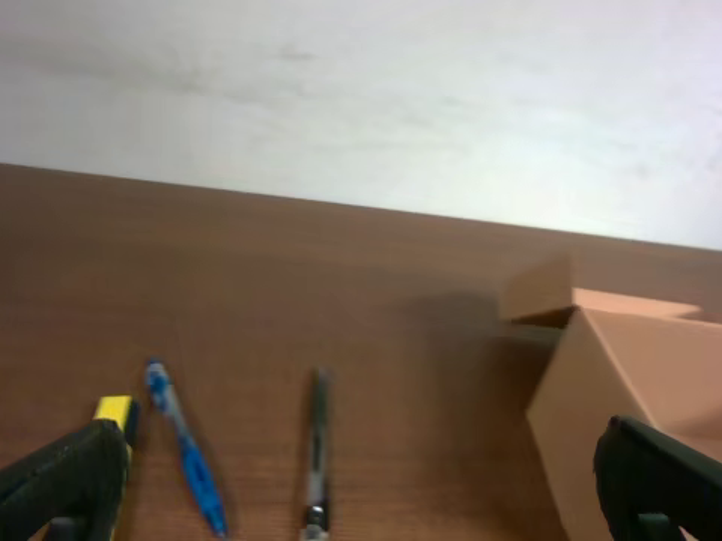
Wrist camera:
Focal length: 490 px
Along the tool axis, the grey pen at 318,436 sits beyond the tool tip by 161 millimetres.
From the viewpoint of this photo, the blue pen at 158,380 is 323 millimetres away.
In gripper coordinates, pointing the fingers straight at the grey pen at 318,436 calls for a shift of 32 millimetres to the left and 159 millimetres down.
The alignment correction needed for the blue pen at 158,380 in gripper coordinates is 139 millimetres to the left and 135 millimetres down.
